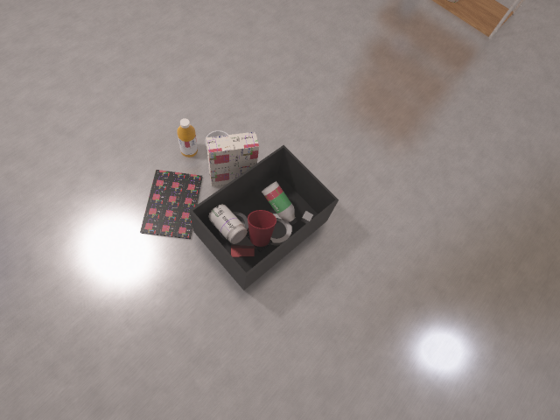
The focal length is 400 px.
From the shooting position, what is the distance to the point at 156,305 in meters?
1.206

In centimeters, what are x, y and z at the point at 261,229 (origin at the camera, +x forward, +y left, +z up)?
(117.1, 5.6, -5.8)

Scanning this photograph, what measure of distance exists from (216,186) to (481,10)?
1635 mm

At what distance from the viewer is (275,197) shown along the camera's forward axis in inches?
50.68

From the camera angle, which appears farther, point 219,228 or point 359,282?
point 359,282

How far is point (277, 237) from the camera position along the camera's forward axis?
1344mm

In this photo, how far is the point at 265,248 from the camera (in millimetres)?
1322

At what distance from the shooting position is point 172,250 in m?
1.285

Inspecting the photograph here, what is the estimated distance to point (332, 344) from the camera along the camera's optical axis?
1.220 meters

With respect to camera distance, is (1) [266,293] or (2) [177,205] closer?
(1) [266,293]

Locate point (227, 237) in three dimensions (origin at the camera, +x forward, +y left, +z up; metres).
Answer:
(1.192, 0.157, -0.083)

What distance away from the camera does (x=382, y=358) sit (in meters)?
1.219

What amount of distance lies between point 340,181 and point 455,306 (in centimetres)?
57.9

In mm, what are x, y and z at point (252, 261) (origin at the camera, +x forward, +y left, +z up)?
(1298, 90, -168)

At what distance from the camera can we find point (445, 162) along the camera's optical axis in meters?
1.566

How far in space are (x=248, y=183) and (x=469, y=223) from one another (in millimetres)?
829

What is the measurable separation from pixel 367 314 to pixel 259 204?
0.516 meters

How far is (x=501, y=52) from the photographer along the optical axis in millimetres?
1880

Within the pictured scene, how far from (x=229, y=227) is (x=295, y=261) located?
271mm

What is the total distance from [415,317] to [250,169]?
2.348ft
